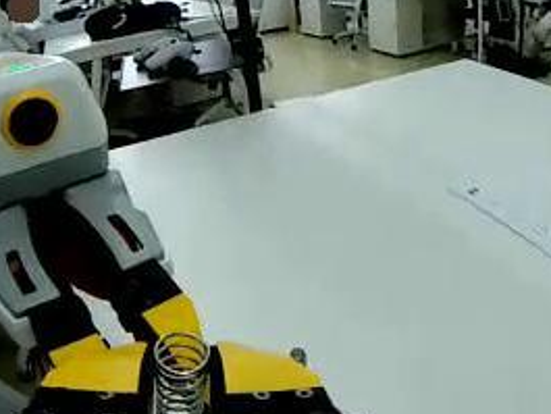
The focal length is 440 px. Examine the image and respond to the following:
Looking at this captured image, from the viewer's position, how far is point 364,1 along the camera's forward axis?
4087 mm

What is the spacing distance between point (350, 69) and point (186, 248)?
346.0 centimetres

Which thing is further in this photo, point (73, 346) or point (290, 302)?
point (290, 302)

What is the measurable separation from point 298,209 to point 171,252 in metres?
0.184

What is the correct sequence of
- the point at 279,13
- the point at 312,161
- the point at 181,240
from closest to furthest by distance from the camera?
the point at 181,240 → the point at 312,161 → the point at 279,13

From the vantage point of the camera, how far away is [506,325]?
1.316 feet

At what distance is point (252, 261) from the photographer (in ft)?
1.712

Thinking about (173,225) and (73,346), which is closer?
(73,346)

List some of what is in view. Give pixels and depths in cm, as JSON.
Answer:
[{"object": "spring", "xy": [177, 385], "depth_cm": 11.1}]

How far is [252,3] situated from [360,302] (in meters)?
2.252

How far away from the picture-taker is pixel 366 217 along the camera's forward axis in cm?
58.3

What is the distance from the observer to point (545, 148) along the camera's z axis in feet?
2.278

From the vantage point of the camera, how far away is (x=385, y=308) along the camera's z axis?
44.5 centimetres

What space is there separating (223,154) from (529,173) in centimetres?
53.0

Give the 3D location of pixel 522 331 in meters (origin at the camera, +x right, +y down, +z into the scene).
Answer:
(0.260, 0.135, 0.390)

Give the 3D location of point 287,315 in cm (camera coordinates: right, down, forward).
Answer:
(1.6, 11.2, 44.7)

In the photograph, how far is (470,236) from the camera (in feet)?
1.728

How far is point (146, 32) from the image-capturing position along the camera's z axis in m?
2.010
